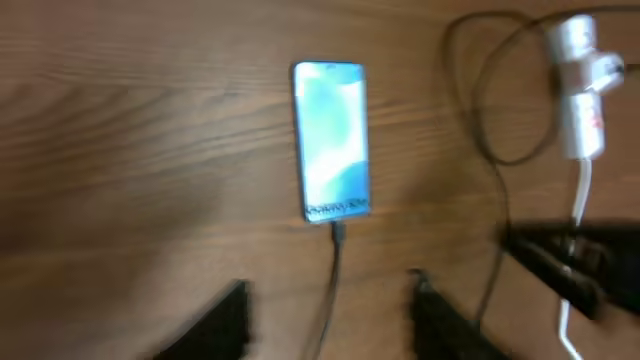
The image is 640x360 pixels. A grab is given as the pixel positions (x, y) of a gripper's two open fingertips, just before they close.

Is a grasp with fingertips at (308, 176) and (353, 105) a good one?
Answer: No

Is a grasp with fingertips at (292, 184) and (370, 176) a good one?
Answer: Yes

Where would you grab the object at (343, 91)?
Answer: [[290, 145], [367, 135]]

